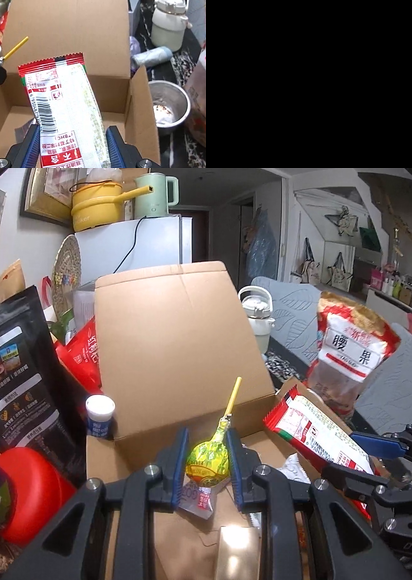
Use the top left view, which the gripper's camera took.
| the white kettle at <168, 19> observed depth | 41.1cm |
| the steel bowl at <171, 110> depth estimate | 31.6cm |
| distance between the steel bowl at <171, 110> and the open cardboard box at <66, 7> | 27.0cm |
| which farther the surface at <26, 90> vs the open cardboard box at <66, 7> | the open cardboard box at <66, 7> |
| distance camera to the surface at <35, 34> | 27.9cm |
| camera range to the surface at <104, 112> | 32.4cm |
